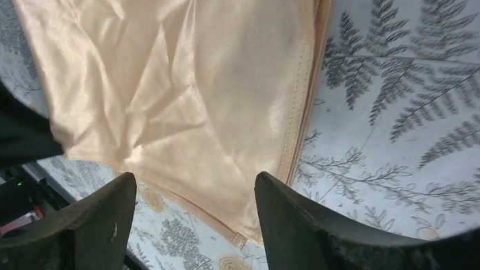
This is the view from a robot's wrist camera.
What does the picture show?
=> A gripper's dark fingers are over a beige cloth lying on a pale surface printed with grey fern-like leaves.
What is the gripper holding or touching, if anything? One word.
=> Nothing
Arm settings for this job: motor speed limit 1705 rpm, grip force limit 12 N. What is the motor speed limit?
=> 1705 rpm
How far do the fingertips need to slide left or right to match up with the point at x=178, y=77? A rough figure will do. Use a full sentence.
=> Measured left/right from the fingertips, the point at x=178, y=77 sits 12 mm left.
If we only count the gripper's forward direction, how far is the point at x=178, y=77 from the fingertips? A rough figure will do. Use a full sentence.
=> The fingertips would draw level with the point at x=178, y=77 after a forward move of 92 mm.
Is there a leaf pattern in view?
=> Yes, there is a leaf pattern.
